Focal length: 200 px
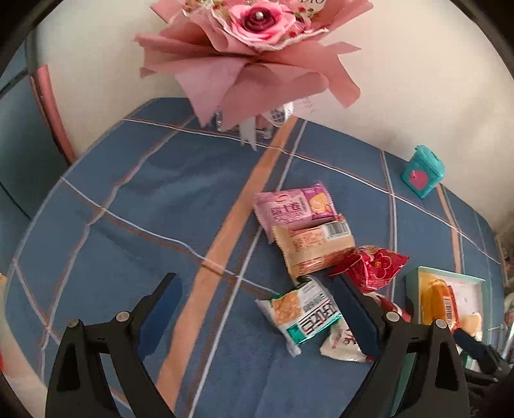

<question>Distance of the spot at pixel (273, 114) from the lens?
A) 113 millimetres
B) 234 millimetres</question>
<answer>B</answer>
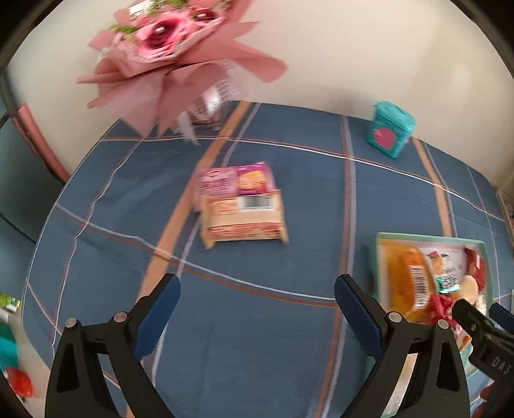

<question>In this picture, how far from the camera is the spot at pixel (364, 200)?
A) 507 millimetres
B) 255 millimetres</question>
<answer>B</answer>
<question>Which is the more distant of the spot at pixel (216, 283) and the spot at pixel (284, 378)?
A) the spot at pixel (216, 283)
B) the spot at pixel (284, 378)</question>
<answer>A</answer>
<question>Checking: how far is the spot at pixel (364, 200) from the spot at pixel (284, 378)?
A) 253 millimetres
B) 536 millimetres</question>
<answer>A</answer>
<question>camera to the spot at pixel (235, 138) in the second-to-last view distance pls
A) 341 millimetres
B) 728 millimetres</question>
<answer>A</answer>
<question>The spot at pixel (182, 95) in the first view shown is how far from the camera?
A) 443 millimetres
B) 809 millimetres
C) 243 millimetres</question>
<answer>A</answer>
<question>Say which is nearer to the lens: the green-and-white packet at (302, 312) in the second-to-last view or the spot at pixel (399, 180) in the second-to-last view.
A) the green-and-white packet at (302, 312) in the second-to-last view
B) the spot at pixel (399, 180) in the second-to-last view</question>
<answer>A</answer>
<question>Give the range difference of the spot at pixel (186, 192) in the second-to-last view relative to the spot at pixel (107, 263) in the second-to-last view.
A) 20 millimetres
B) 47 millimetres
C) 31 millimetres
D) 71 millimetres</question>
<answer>D</answer>
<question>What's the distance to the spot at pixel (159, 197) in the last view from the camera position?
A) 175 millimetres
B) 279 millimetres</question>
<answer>B</answer>
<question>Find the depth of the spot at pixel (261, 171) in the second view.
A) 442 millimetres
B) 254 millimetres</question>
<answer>B</answer>
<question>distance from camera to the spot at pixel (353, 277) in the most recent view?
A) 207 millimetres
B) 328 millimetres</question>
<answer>A</answer>
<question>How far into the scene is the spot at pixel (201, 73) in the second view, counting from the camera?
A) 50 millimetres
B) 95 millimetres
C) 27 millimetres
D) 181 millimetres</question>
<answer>D</answer>
